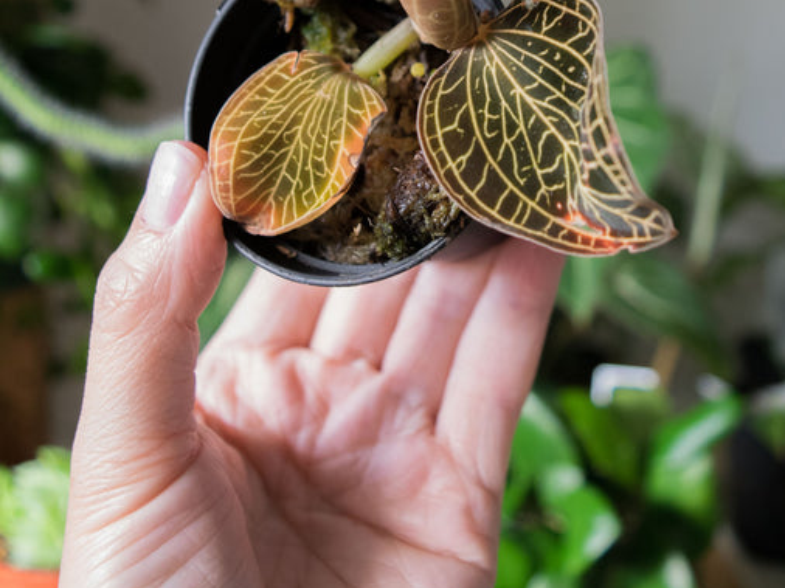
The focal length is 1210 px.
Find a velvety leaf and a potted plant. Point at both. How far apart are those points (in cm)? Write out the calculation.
Velvety leaf: at (539, 129), depth ≈ 19.7 cm
Potted plant: at (461, 109), depth ≈ 20.0 cm
Difference across the image ≈ 1.3 cm
Depth difference = 20.0 − 19.7 = 0.3 cm
Total distance = √(difference across the image² + depth difference²) = √(1.3² + 0.3²) = 1.3 cm
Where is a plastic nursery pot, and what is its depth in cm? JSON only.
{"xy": [253, 50], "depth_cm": 23.4}
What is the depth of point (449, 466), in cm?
27.9
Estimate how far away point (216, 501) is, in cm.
23.6
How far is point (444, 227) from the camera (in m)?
0.216
